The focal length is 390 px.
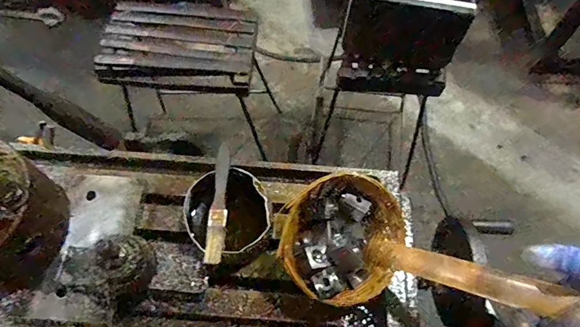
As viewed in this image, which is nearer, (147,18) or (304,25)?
(147,18)

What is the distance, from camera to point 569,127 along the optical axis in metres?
1.736

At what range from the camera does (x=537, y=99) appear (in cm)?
177.5

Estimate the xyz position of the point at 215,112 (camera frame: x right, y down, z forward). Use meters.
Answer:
(-0.287, -0.196, 1.523)

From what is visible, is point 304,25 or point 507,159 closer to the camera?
point 507,159

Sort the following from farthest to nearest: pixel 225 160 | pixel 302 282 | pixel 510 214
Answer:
1. pixel 510 214
2. pixel 225 160
3. pixel 302 282

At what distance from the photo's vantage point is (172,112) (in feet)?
4.926

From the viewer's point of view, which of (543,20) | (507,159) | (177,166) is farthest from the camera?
(543,20)

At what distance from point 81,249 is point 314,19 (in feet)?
5.651

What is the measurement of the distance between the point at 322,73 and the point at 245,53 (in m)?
0.397

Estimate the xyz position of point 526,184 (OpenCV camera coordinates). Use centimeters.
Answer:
(95.6, 8.3, 158.5)

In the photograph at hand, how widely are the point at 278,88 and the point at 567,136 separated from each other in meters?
1.293

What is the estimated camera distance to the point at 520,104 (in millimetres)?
1787

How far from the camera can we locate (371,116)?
5.204 ft

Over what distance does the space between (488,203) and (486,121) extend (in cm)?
38.7

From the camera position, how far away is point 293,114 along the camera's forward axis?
5.471 ft

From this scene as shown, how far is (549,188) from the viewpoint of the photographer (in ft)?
5.118

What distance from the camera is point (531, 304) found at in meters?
0.335

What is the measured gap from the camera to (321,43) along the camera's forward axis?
1.877 m

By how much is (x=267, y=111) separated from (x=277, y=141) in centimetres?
13.2

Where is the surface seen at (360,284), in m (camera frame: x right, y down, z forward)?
(0.079, 0.134, 0.437)

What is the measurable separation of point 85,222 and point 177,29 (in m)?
0.763

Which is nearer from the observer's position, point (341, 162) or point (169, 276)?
point (169, 276)
